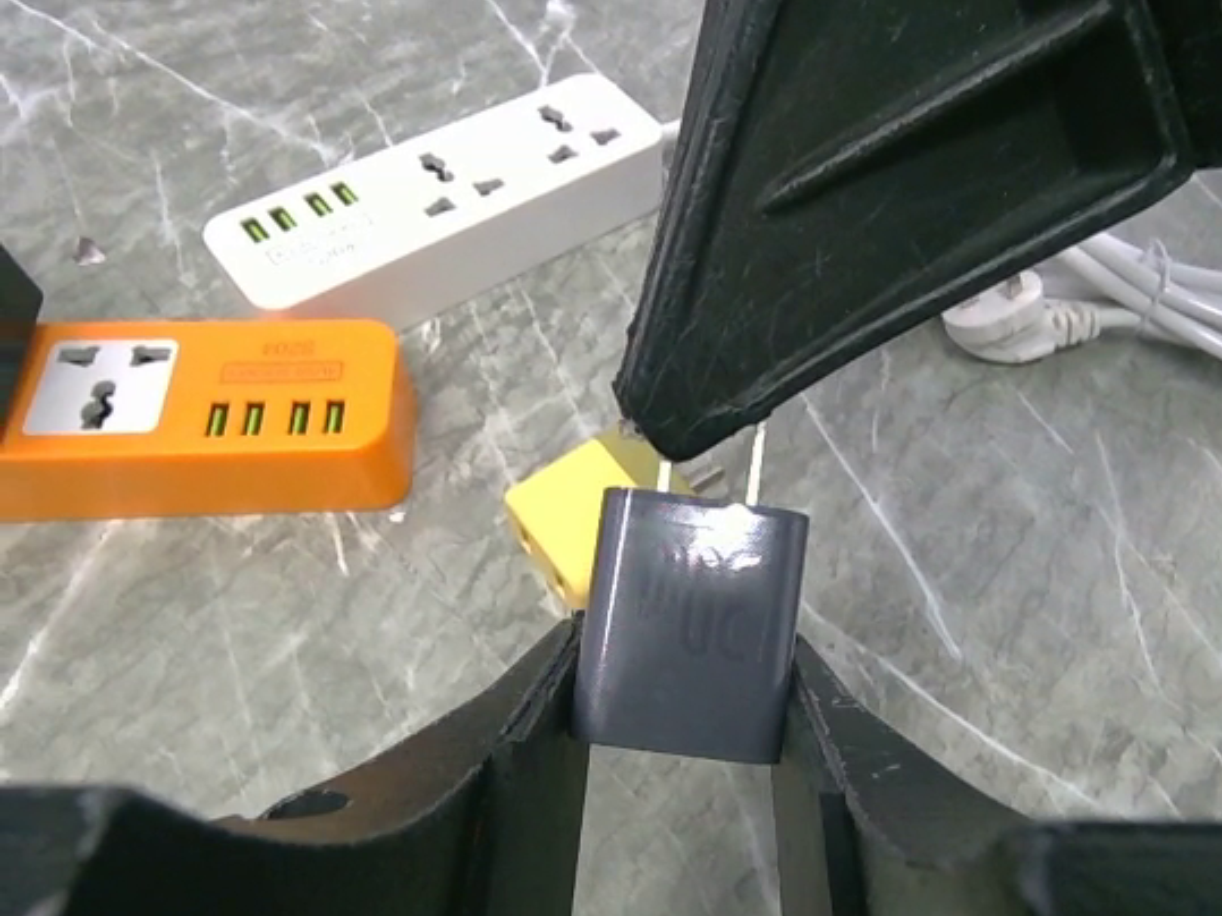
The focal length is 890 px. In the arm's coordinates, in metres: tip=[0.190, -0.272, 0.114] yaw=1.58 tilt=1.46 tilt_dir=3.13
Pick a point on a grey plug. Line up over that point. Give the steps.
Grey plug: at (685, 599)
Where the gripper would land: (687, 646)
Gap right in the picture ≈ -0.002 m
Gap up in the picture ≈ -0.004 m
Picture right, in the arm's axes = (cos(yaw), sin(yaw)) = (cos(1.58), sin(1.58)) = (-0.009, 1.000)
Picture up, in the arm's axes = (-sin(yaw), cos(yaw)) = (-1.000, -0.009)
Move = gap right × picture right + gap up × picture up = -0.002 × (-0.009, 1.000) + (-0.004) × (-1.000, -0.009) = (0.004, -0.002) m
New position = tip + move = (0.190, -0.272) + (0.004, -0.002) = (0.194, -0.274) m
Length of the move = √(0.004² + (-0.002)²) = 0.004 m
Lined up already (within 0.02 m)? 0.004 < 0.02, so yes
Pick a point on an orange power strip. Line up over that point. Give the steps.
Orange power strip: at (205, 416)
Where the gripper would land: (687, 646)
Gap right in the picture ≈ -0.132 m
Gap up in the picture ≈ 0.095 m
Picture right, in the arm's axes = (cos(yaw), sin(yaw)) = (cos(1.58), sin(1.58)) = (-0.009, 1.000)
Picture up, in the arm's axes = (-sin(yaw), cos(yaw)) = (-1.000, -0.009)
Move = gap right × picture right + gap up × picture up = -0.132 × (-0.009, 1.000) + 0.095 × (-1.000, -0.009) = (-0.094, -0.133) m
New position = tip + move = (0.190, -0.272) + (-0.094, -0.133) = (0.096, -0.405) m
Length of the move = √((-0.094)² + (-0.133)²) = 0.163 m
Lined up already (within 0.02 m)? 0.163 ≥ 0.02, so no
